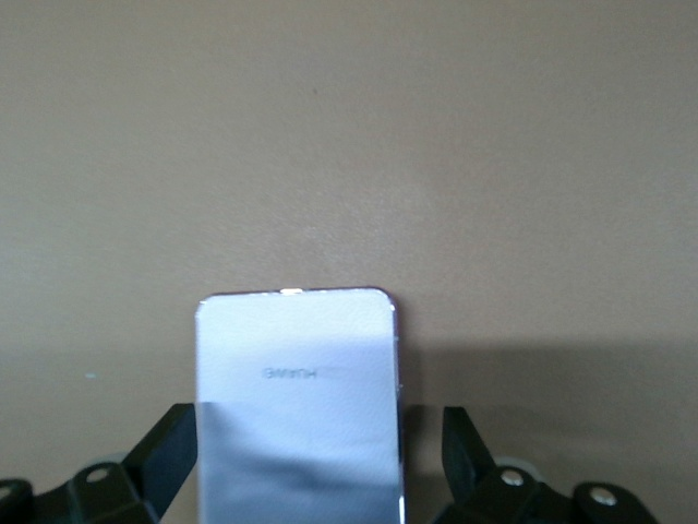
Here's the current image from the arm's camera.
The camera sees point x=443, y=406 at a depth of 155 mm.
The distance separating point x=674, y=239 and point x=443, y=406 is roughly 101 mm.
The camera depth at point x=422, y=247 is 161 mm.
Point x=566, y=254 lies at roughly 153 mm from the camera.
As far as I can tell, point x=674, y=239 is 148 mm from the camera.
